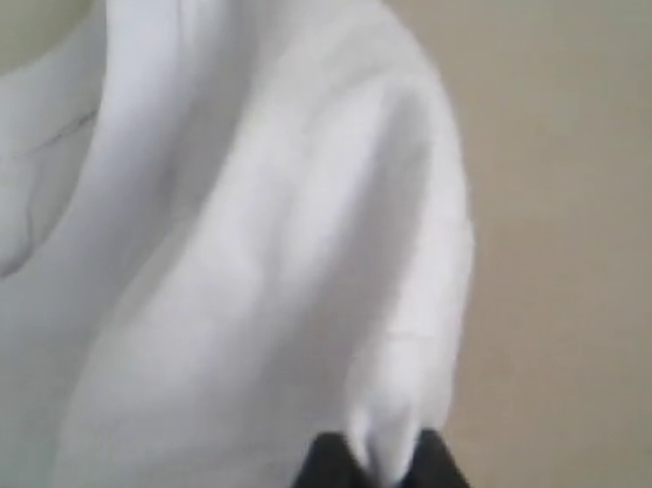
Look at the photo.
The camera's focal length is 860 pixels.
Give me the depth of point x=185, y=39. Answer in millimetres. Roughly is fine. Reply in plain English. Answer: The camera is 194 mm from point x=185, y=39.
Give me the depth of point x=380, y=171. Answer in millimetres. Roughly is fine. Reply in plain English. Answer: The camera is 153 mm from point x=380, y=171.
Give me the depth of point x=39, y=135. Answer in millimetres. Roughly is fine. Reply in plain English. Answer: The camera is 246 mm from point x=39, y=135.
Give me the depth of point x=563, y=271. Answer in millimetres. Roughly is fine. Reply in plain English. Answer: The camera is 143 mm from point x=563, y=271.
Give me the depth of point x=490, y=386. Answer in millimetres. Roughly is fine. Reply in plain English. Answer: The camera is 152 mm from point x=490, y=386.
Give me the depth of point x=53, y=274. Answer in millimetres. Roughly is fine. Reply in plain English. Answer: The camera is 219 mm from point x=53, y=274.
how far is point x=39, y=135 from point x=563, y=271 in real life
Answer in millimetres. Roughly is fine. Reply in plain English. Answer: That's roughly 161 mm.
